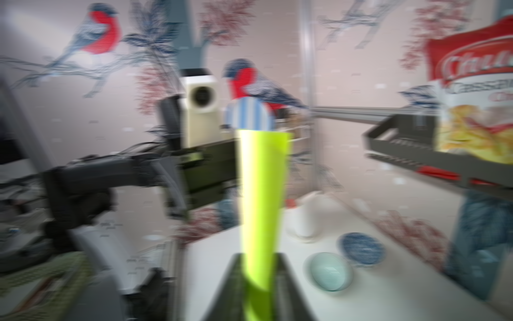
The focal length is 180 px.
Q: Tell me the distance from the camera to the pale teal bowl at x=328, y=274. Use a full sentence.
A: Looking through the camera, the pale teal bowl at x=328, y=274 is about 20.8 in away.
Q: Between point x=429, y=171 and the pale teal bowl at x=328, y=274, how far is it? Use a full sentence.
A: A string stretched from the pale teal bowl at x=328, y=274 to point x=429, y=171 would measure 14.4 in.
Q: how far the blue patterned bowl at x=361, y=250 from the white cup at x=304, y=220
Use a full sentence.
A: The estimated distance from the white cup at x=304, y=220 to the blue patterned bowl at x=361, y=250 is 7.8 in.
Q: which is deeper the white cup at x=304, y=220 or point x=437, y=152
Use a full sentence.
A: Of the white cup at x=304, y=220 and point x=437, y=152, the more remote from the camera is the white cup at x=304, y=220.
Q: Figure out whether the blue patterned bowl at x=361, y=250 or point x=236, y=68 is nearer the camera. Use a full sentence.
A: When point x=236, y=68 and the blue patterned bowl at x=361, y=250 are compared by distance to the camera, the closer is the blue patterned bowl at x=361, y=250.
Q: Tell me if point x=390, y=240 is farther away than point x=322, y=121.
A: nope
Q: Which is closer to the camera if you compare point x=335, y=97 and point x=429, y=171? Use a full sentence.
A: Comparing point x=335, y=97 and point x=429, y=171, the smaller distance from the camera belongs to point x=429, y=171.
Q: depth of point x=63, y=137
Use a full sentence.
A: The depth of point x=63, y=137 is 23.6 in.
